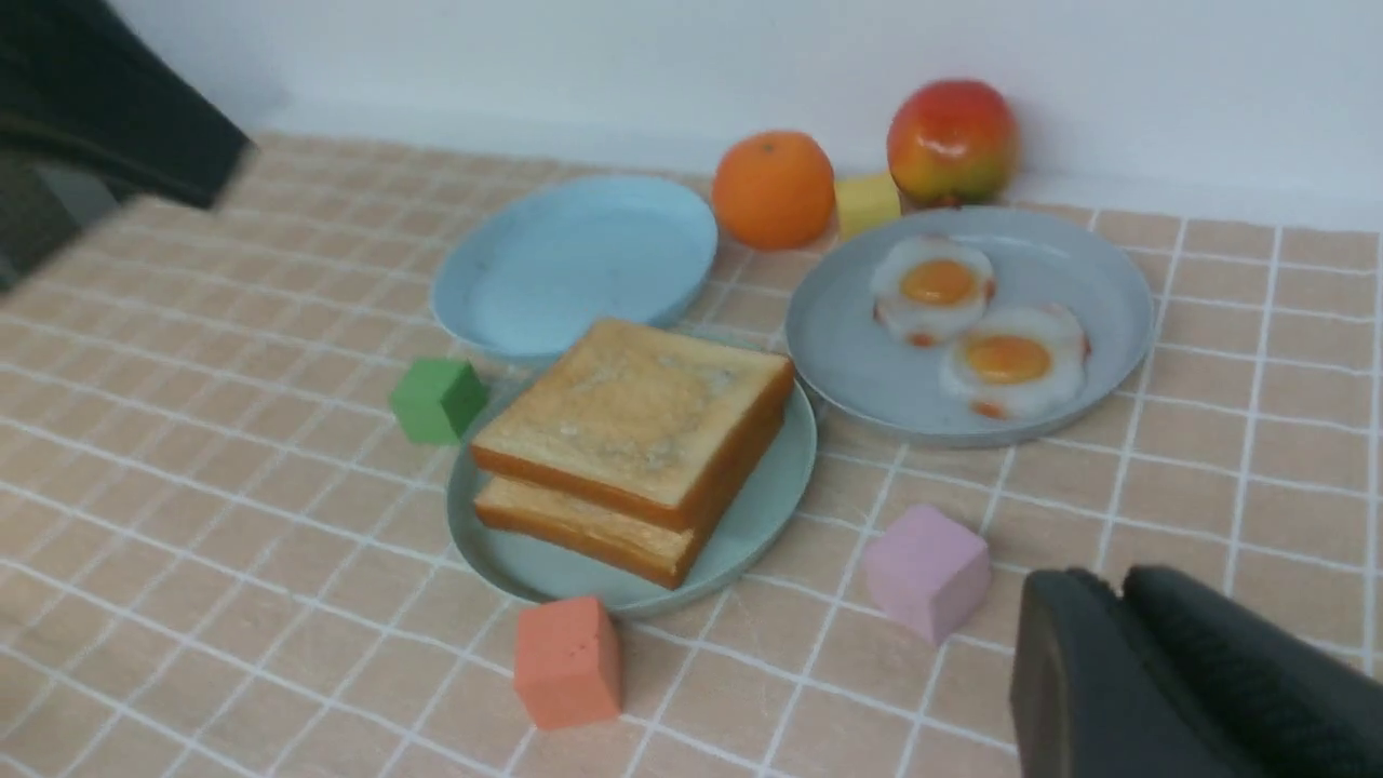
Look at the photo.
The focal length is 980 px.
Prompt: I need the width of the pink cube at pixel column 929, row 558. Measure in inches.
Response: Roughly 1.9 inches

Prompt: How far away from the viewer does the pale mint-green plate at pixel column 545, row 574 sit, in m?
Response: Roughly 0.470 meters

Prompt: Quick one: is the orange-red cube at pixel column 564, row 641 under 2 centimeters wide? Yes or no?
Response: No

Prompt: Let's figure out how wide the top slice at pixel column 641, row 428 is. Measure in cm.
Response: Roughly 12.2 centimeters

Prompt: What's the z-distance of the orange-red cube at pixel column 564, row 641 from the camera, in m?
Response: Roughly 0.397 meters

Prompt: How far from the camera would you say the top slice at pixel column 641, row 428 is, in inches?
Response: Roughly 18.3 inches

